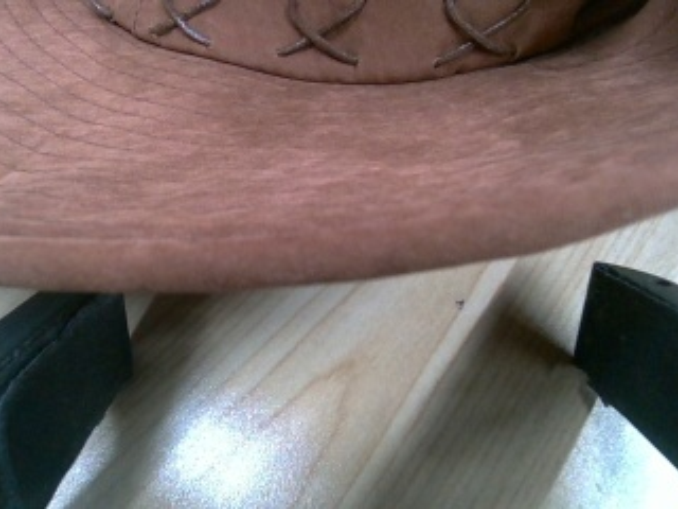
checking depth order, the point at <454, 486> or the point at <674, 238> nearer the camera? Answer: the point at <454, 486>
the camera and the point at <422, 340> more than 200 millimetres apart? Yes or no? Answer: no
depth of the point at <320, 357>
A rough figure will do. Answer: 103 millimetres
How far does the point at <225, 312> lie from the point of view of this shot? A rough figure will do. Answer: 107 millimetres
What's farther from the viewpoint: the point at <568, 304> or the point at <157, 480>? Answer: the point at <568, 304>
Straight-line distance, the point at <320, 357> to the point at <674, 238>? A rough figure will do. Answer: 95 millimetres
Judging from the image, how far is the point at <225, 312> from the point at <422, 340>? A rough figure will do. Answer: 46 millimetres
